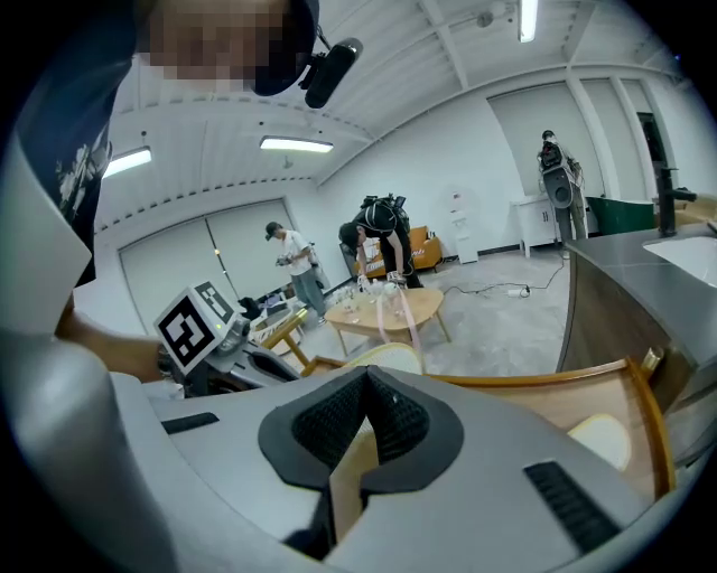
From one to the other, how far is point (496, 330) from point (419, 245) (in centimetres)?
199.6

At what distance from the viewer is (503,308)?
4.016 ft

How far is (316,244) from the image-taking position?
374.6 cm

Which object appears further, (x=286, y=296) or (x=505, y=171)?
(x=286, y=296)

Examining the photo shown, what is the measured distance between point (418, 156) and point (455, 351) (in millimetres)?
2974

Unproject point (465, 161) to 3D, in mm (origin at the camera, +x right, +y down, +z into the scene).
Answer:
(1496, -1898, 2050)

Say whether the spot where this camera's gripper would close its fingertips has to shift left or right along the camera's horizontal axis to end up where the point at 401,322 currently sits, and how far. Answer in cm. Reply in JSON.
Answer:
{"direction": "right", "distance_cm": 18.4}

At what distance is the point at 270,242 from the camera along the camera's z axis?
3125 mm

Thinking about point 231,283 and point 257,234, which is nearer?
point 231,283

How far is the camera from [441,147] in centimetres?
212.8

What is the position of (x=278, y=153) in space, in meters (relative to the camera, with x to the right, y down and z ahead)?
(-1.486, -2.177, 2.200)

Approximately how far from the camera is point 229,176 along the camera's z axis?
206.1 cm

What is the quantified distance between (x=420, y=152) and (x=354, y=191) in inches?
62.21

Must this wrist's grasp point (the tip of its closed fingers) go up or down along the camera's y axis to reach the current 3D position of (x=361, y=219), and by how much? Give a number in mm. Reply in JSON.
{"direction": "up", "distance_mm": 595}

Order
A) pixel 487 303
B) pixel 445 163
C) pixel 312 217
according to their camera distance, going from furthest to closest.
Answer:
pixel 312 217, pixel 445 163, pixel 487 303

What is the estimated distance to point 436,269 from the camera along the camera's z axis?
2767 mm

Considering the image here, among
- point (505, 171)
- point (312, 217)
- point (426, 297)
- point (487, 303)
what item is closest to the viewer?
point (426, 297)

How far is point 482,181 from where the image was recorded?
80.99 inches

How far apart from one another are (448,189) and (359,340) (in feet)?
8.70

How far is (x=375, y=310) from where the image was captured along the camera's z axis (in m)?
1.13

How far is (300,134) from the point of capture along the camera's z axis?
193.5 cm

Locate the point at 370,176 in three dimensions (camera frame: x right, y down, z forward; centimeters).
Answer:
(4.4, -216.6, 303.4)

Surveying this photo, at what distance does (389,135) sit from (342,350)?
3.52m

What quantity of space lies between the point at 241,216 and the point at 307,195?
158.6cm

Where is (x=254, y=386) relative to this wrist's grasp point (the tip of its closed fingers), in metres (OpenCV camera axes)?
(-0.113, 0.055, 0.037)

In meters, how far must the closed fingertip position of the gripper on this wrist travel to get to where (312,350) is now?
1.92

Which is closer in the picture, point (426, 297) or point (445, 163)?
point (426, 297)
